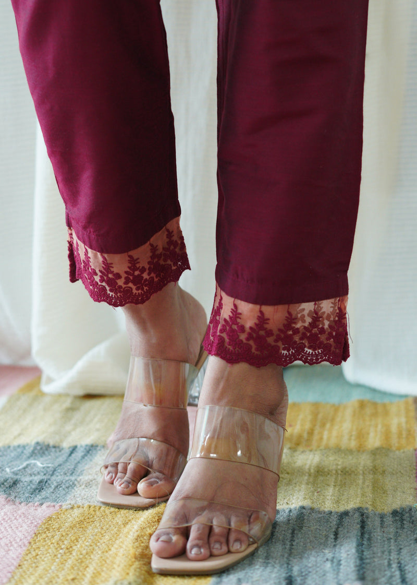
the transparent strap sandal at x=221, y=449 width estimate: 9.6 centimetres.
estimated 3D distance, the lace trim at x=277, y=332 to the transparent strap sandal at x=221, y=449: 13.2 centimetres.
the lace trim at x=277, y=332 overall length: 13.6 centimetres.
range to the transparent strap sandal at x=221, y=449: 87.9 centimetres.
